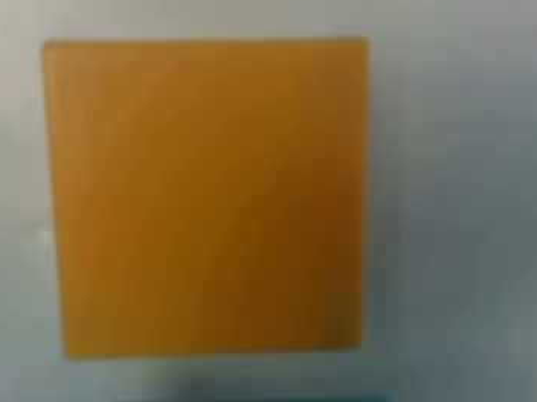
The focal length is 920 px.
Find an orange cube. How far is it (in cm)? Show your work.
Location: (209, 157)
Endpoints: (206, 41), (212, 352)
Span in pixels = √((212 - 206)² + (352 - 41)²) = 311 px
Physical span ≈ 3.8 cm
Depth = focal length × physical span / span in pixels = 920 × 3.8 / 311 = 11.2 cm
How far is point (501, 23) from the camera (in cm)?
14.5
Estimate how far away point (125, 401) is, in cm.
15.4
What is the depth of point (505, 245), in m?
0.153
